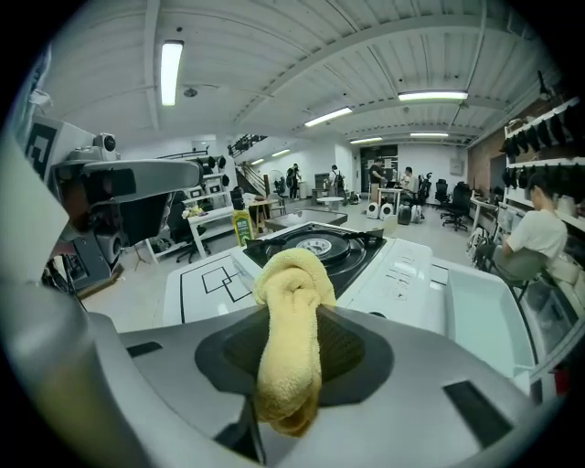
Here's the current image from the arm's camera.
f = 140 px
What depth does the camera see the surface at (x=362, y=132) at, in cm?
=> 426.0 centimetres.
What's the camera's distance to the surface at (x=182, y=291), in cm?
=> 29.4 centimetres.
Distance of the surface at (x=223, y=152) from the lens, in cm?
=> 310.2 centimetres.
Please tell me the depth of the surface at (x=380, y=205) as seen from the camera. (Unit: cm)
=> 349.8 centimetres.
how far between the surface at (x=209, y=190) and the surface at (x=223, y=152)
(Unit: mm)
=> 1236 millimetres.
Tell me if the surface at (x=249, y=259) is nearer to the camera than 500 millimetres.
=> Yes.
